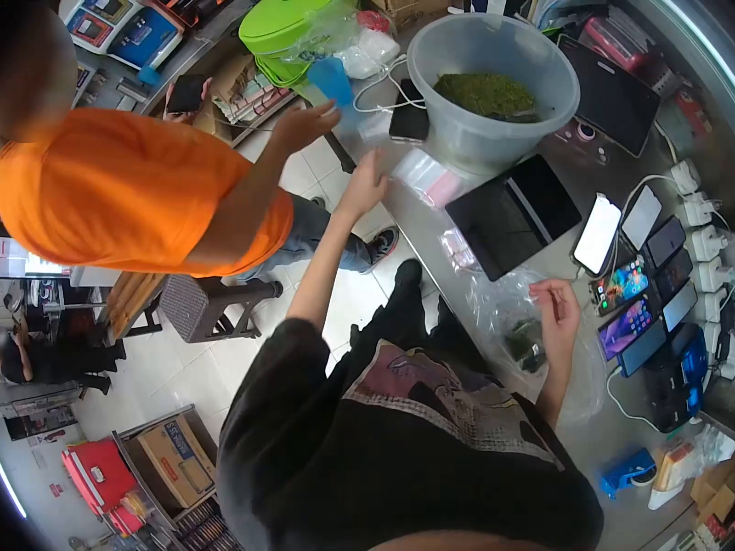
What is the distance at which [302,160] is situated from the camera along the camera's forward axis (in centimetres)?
138.4

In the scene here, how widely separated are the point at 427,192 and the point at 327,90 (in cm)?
34.9

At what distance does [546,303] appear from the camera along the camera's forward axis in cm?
31.3

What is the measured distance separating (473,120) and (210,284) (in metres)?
1.06

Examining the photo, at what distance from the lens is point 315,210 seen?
0.65 metres

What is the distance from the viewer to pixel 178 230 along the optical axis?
0.747 ft

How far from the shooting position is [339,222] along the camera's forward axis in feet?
1.33

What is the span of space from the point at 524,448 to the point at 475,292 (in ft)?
1.07

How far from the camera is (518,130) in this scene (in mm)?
280

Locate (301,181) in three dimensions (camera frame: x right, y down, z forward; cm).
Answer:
(-34.4, -48.3, 137.8)

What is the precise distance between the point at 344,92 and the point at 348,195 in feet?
1.05

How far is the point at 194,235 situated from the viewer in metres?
0.24

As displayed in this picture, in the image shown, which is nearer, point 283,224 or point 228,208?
point 228,208

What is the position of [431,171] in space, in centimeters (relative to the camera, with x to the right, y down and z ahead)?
(12.1, -20.2, 51.4)

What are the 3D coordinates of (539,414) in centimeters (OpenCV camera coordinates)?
(23.4, 19.2, 30.3)

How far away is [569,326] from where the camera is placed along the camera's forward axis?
291 mm

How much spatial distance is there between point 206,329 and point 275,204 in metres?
0.79

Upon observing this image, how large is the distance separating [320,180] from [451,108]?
119.5 cm

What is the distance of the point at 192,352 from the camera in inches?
61.78
